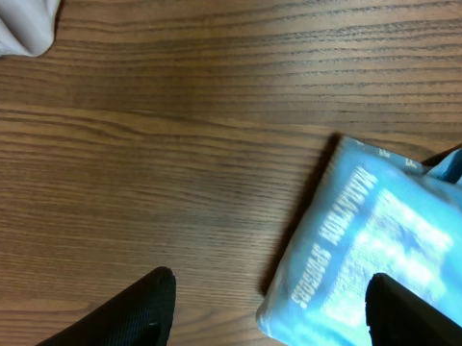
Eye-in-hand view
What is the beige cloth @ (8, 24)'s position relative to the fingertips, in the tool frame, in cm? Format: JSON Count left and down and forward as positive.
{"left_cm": 13.8, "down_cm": -7.1, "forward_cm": 10.8}

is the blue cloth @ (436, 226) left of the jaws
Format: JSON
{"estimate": false}

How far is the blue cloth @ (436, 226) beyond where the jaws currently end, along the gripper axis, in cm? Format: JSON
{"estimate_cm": 8.4}

